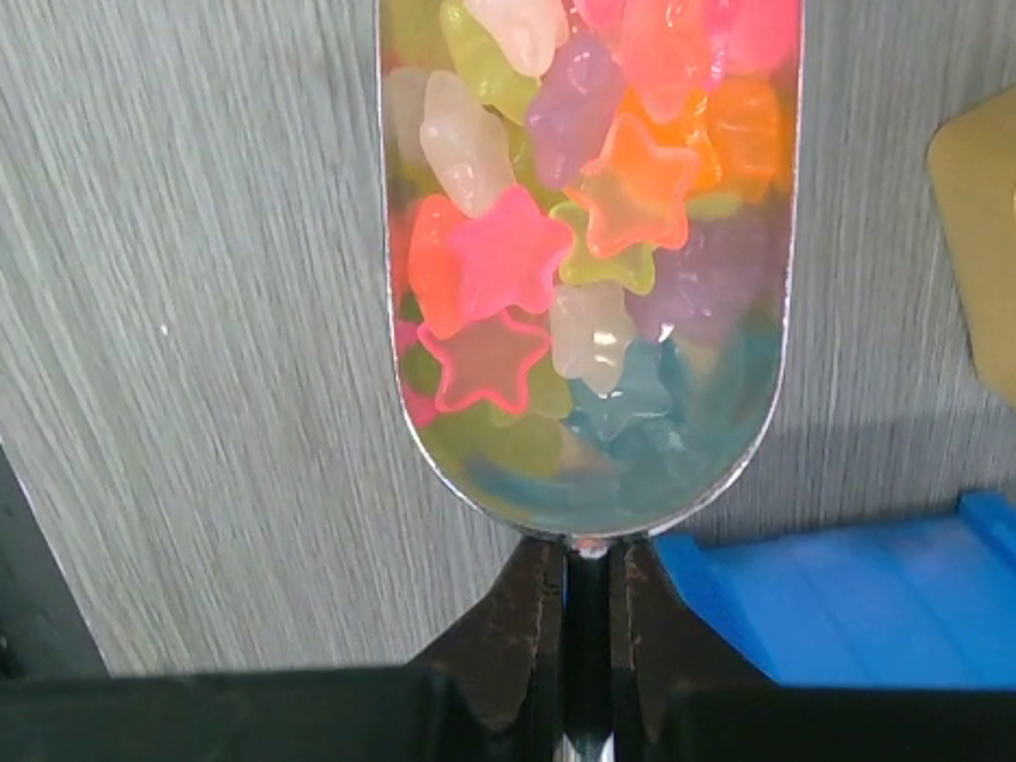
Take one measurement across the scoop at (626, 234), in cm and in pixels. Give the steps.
Actual size ~ 5.6 cm
Edges: (388, 234), (790, 234)
Size in the image = 790 - 388 = 402 px
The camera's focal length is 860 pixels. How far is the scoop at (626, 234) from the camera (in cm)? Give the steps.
Distance from the camera = focal length * actual size / size in the image = 860 * 5.6 / 402 = 12.0 cm
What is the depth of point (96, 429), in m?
0.268
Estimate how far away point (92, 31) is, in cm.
21.6
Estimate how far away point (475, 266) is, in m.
0.116
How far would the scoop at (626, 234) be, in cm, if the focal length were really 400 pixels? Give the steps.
Distance from the camera = focal length * actual size / size in the image = 400 * 5.6 / 402 = 5.6 cm
